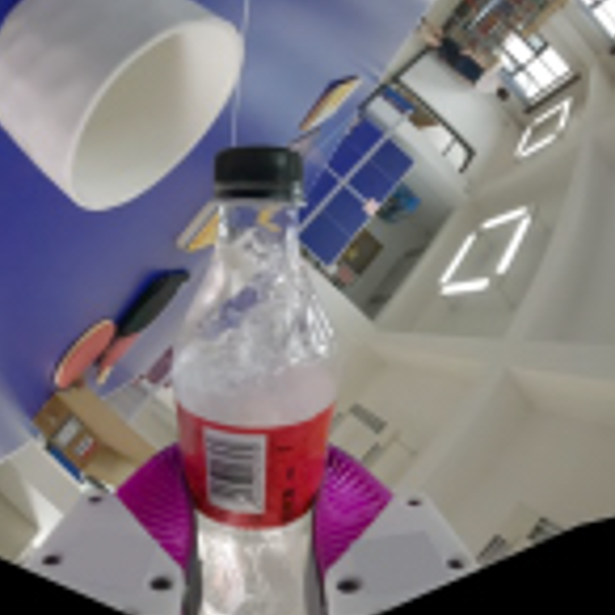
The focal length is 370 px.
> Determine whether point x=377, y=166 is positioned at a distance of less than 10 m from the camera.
Yep
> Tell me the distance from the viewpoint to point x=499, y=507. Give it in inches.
That's 107.2 in.
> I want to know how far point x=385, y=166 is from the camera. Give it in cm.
Depth: 708.7 cm.
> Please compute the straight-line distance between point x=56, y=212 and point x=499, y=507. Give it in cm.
Best guess: 378.6 cm.
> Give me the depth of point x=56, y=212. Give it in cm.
Around 23.4 cm.
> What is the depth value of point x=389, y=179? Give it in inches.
Roughly 278.8 in.
